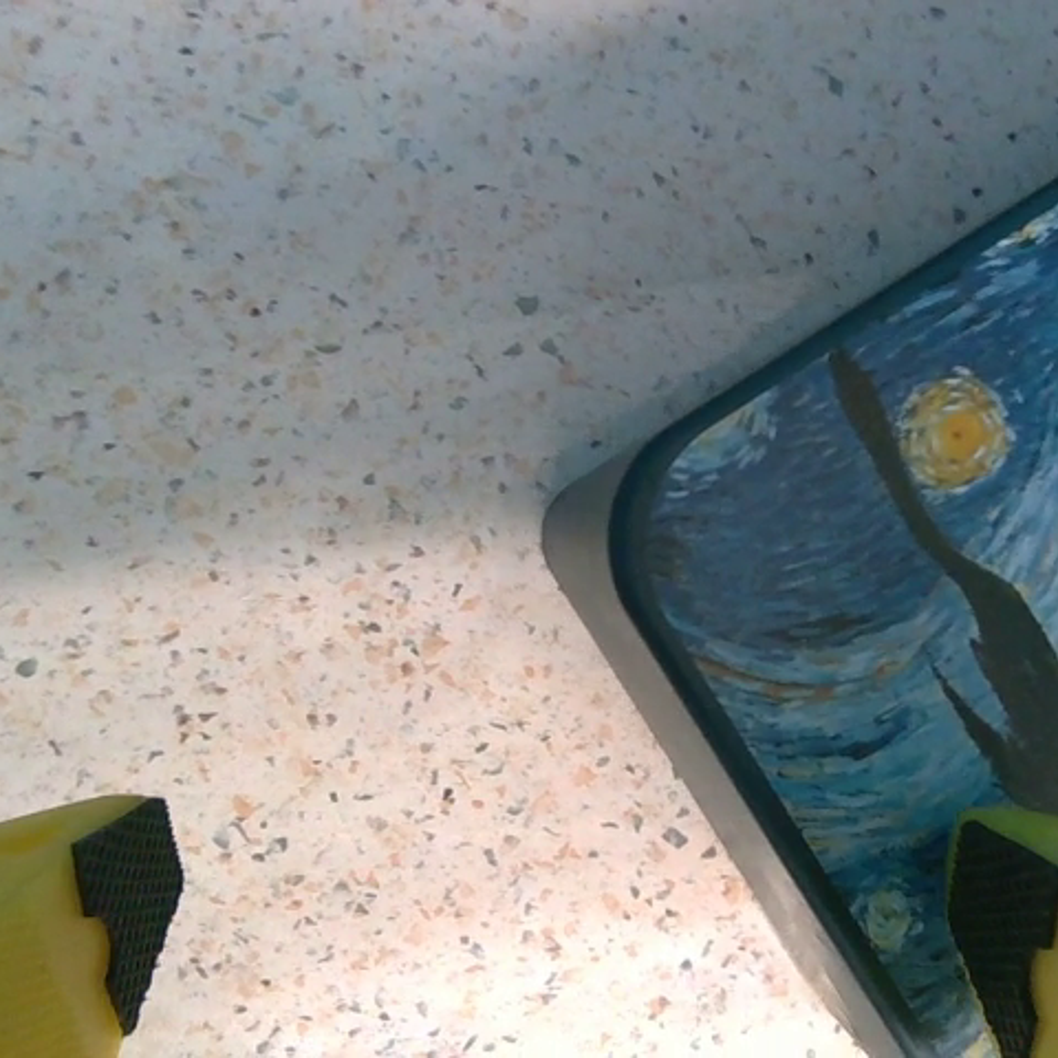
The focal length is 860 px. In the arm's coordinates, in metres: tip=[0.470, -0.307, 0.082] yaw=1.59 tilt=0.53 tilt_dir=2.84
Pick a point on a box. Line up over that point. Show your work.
Box: at (981, 552)
Going straight down, the gripper lands at: (489, 723)
Offset right in the picture ≈ 0.048 m
Offset up in the picture ≈ 0.032 m
Picture right, in the arm's axes = (cos(yaw), sin(yaw)) = (cos(1.59), sin(1.59)) = (-0.019, 1.000)
Picture up, in the arm's axes = (-sin(yaw), cos(yaw)) = (-1.000, -0.019)
Move = offset right * picture right + offset up * picture up = 0.048 * (-0.019, 1.000) + 0.032 * (-1.000, -0.019) = (-0.033, 0.047) m
New position = tip + move = (0.470, -0.307) + (-0.033, 0.047) = (0.437, -0.260) m
Distance to move = sqrt((-0.033)^2 + 0.047^2) = 0.057 m
Already lined up (within 0.02 m)? 0.057 >= 0.02, so no
